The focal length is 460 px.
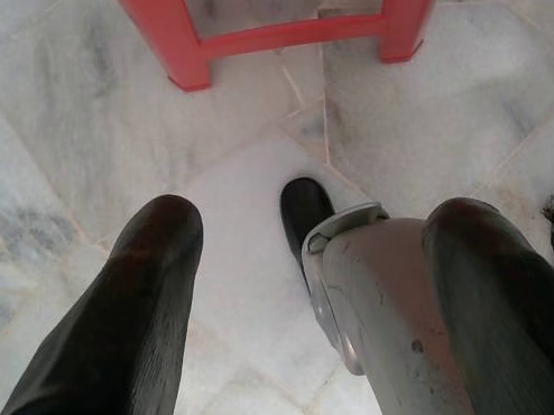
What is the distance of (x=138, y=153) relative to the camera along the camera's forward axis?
0.635 metres

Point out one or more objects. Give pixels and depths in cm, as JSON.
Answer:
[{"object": "marble floor", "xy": [54, 130], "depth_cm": 64.1}]

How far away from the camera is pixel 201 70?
1.805 ft

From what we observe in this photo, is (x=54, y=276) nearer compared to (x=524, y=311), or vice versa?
(x=524, y=311)

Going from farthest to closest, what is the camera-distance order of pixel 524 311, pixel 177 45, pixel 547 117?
pixel 547 117 > pixel 177 45 > pixel 524 311

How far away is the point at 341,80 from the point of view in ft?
2.017

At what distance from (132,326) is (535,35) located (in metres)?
0.699

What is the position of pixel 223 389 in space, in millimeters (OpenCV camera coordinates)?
(-77, 263, 649)

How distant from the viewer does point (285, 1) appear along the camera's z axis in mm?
610

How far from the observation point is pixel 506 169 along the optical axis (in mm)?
612

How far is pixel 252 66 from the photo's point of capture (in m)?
0.618

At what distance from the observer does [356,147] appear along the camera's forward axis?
2.031ft

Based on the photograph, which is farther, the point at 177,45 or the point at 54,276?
the point at 54,276

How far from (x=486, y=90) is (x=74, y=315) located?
0.652m

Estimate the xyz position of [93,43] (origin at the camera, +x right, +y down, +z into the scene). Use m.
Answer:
(-0.256, -0.229, 0.630)

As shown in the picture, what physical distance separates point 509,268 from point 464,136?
59.2cm

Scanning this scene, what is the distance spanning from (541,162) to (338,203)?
0.282 m

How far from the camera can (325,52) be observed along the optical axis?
0.613m
